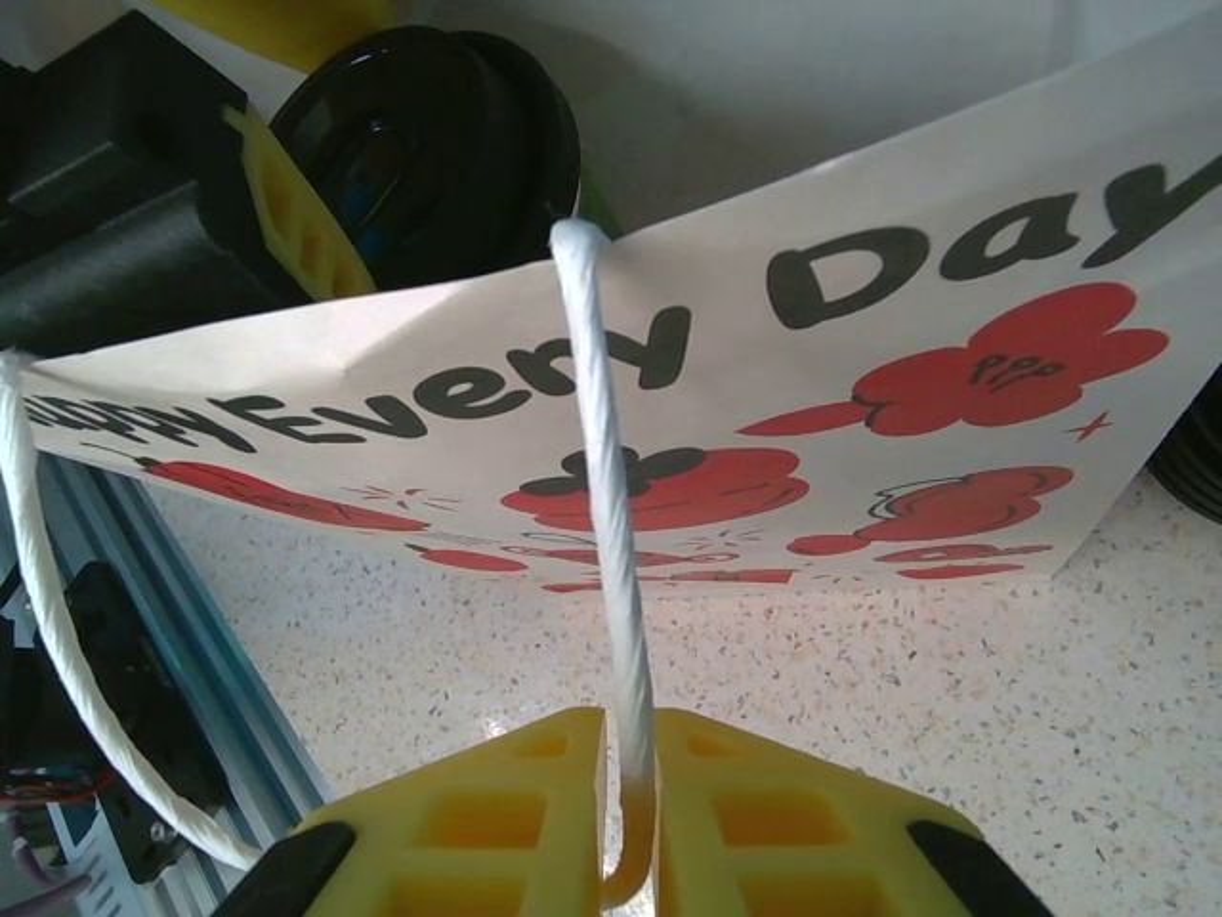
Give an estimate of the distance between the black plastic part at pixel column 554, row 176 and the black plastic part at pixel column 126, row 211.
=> roughly 8.8 cm
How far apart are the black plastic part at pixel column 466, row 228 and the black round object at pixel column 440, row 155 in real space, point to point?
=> roughly 1.6 cm
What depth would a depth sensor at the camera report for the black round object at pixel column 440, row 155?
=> roughly 15.3 cm
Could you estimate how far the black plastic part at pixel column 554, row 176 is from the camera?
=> roughly 15.8 cm
